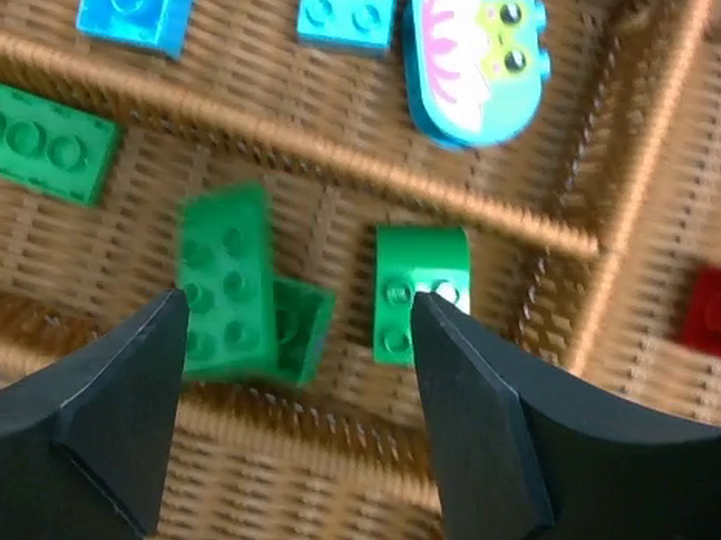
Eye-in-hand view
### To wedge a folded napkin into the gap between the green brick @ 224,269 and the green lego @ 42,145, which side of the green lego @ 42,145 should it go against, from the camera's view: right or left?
right

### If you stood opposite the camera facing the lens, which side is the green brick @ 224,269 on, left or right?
right

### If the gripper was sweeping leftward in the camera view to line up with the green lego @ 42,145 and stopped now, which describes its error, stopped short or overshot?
stopped short

